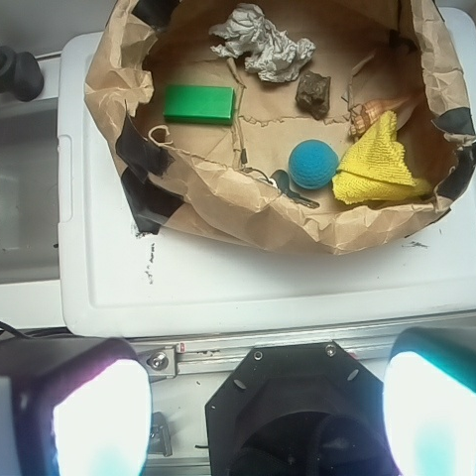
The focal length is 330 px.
Measured from the camera, the green block at (199, 104) is 11.6 inches away.
The actual length of the green block at (199, 104) is close to 2.6 inches.
The green block at (199, 104) is approximately 1.3 inches in width.
